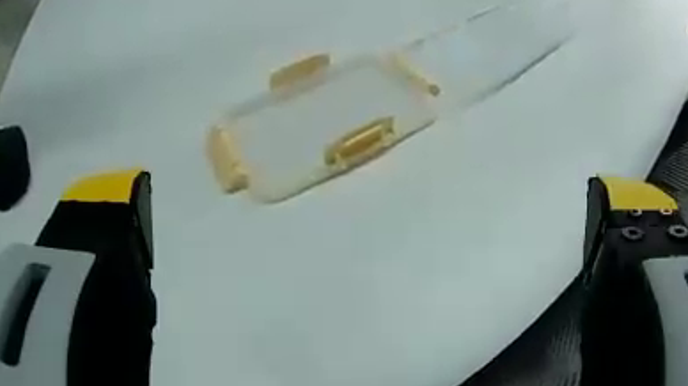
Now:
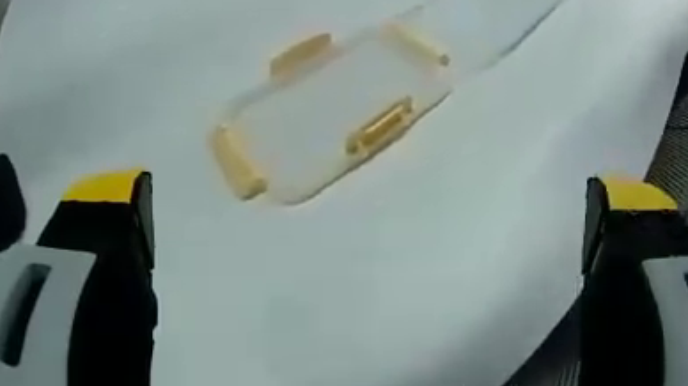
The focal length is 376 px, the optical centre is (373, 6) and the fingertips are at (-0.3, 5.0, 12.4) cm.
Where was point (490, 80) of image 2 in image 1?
[477, 112]
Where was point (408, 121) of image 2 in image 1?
[390, 140]
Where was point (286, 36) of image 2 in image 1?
[289, 53]
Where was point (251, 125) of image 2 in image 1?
[245, 133]
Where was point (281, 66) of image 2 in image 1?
[280, 80]
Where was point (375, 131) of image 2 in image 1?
[353, 145]
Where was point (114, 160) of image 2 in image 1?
[115, 150]
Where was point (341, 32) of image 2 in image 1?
[340, 55]
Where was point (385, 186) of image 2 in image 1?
[365, 196]
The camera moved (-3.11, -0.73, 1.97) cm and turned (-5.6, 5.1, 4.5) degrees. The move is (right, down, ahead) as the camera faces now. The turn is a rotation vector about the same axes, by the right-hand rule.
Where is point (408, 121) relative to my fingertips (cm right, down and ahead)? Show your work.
Match in image 1: (390, 140)
Lens distortion: small
Without the rotation = (390, 140) rotated by (5.6, -5.1, -4.5) degrees = (365, 99)
Shift in x = 365 - 408 = -43 px
Pixels from centre = 365 - 373 = -8 px
Depth = (focal length × move right - pixels from centre × move ahead) / shift = (376 × (-3.11) - (-8) × 1.97) / (-43) = (-1169.36 - (-15.76)) / (-43) = -1153.6 / (-43) = 26.8 cm
Right of the camera ≈ 2.6 cm
Down from the camera ≈ 8.5 cm
Offset = (right, down, depth) - fingertips = (2.6, 8.5, 26.8) - (-0.3, 5.0, 12.4) = (2.9, 3.5, 14.4) cm
Is that point where the fingertips would close? no
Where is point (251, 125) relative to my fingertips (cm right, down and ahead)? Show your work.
Match in image 1: (245, 133)
Lens distortion: noticeable, but triangulation still works here
Without the rotation = (245, 133) rotated by (5.6, -5.1, -4.5) degrees = (220, 108)
Shift in x = 220 - 251 = -31 px
Pixels from centre = 220 - 373 = -153 px
Depth = (focal length × move right - pixels from centre × move ahead) / shift = (376 × (-3.11) - (-153) × 1.97) / (-31) = (-1169.36 - (-301.41)) / (-31) = -867.95 / (-31) = 28.0 cm
Right of the camera ≈ -9.8 cm
Down from the camera ≈ 9.6 cm
Offset = (right, down, depth) - fingertips = (-9.8, 9.6, 28.0) - (-0.3, 5.0, 12.4) = (-9.5, 4.6, 15.6) cm
Is that point where the fingertips would close? no
